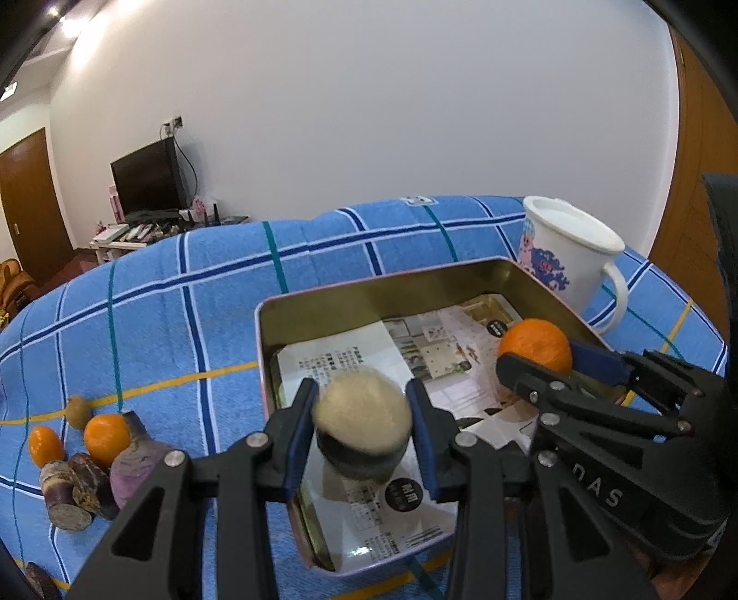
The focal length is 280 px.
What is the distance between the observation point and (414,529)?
10.6 centimetres

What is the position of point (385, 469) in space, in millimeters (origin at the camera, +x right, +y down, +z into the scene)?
(9, 58, 96)

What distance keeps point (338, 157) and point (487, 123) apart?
63.1 centimetres

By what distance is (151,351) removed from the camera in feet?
0.568

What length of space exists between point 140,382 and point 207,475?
0.157 metres

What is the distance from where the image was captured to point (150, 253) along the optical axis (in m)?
0.195

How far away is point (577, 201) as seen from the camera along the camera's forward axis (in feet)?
2.771

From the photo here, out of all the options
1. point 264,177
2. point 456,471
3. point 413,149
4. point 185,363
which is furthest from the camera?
point 264,177

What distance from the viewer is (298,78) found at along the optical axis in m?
0.855

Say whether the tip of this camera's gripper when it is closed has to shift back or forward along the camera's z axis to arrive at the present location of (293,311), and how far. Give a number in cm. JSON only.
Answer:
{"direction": "forward", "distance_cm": 4.6}

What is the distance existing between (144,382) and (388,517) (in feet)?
0.622

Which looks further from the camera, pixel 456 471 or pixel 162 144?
pixel 162 144

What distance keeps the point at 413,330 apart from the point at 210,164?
154.6cm

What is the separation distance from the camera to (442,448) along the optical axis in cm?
7.5

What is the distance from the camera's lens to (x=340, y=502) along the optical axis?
0.387 ft

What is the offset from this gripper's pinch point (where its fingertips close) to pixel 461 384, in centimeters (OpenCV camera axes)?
(6.6, 1.0, 4.2)

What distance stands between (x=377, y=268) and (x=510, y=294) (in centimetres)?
11.8

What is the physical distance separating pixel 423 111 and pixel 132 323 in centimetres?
111.8

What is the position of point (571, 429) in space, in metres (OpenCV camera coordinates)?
(0.066, 0.035, 0.065)

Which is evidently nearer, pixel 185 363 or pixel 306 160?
pixel 185 363

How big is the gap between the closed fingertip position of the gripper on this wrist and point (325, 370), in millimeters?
57

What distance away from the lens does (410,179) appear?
1.045 metres

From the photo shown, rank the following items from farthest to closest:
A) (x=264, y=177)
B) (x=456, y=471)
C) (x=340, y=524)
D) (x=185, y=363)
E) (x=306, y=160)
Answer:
(x=264, y=177), (x=306, y=160), (x=185, y=363), (x=340, y=524), (x=456, y=471)

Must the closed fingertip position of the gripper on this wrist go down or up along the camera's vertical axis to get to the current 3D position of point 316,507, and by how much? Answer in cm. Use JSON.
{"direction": "down", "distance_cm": 6.0}

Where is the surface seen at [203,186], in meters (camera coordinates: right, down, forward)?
(-0.896, -0.737, 1.302)

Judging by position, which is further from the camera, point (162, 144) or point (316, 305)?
point (162, 144)

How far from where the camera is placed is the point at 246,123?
1.029 meters
